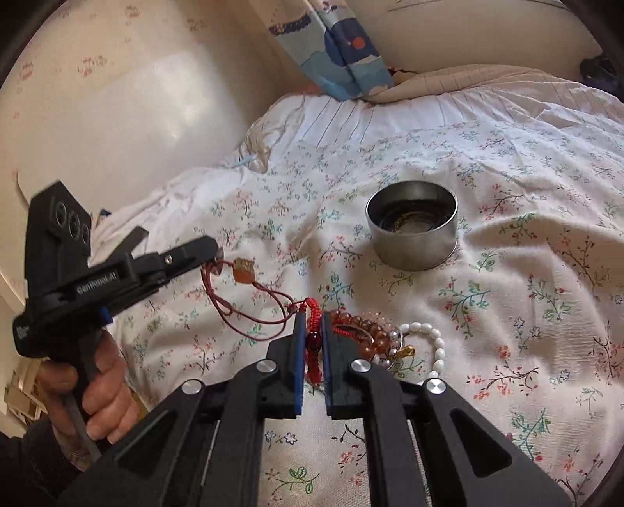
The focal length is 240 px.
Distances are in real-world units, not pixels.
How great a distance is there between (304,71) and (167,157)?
0.644 m

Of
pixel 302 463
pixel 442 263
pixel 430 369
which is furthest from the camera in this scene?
pixel 442 263

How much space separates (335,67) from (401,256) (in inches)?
35.11

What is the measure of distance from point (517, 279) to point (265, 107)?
1163mm

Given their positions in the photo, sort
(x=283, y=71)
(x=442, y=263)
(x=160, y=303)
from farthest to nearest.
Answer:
1. (x=283, y=71)
2. (x=160, y=303)
3. (x=442, y=263)

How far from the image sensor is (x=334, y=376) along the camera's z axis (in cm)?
7.6

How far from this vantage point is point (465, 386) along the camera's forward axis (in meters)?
0.124

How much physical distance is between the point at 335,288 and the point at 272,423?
14.0 cm

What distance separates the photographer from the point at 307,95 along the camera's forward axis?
789mm

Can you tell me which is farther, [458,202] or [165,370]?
[458,202]

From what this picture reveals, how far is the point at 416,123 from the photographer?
507 mm

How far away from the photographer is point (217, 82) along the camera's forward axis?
0.749 m

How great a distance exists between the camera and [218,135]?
80.7 cm

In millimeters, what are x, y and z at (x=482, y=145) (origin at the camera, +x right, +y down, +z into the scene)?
(301, -207, 311)

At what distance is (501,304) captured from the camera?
5.87 inches

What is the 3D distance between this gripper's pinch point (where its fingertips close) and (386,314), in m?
0.100

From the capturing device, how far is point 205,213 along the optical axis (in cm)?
44.8

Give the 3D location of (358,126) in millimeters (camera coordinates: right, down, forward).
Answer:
(141, -416, 648)

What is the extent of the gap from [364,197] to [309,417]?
28.3cm

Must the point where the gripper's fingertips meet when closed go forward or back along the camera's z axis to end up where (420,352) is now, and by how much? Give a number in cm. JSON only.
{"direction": "forward", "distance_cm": 3.4}

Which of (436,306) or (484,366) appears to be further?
(436,306)

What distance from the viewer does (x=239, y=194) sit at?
1.625ft

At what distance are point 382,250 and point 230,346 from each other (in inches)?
7.74

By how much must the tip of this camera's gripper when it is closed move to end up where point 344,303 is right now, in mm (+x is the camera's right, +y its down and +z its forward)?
(29, 4, 99)

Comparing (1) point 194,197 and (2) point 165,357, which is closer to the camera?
(2) point 165,357

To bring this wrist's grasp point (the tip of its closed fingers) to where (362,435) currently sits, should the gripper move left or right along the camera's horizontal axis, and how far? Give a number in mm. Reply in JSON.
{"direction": "right", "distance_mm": 32}

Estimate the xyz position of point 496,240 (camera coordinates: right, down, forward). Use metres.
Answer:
(0.184, -0.021, 0.189)
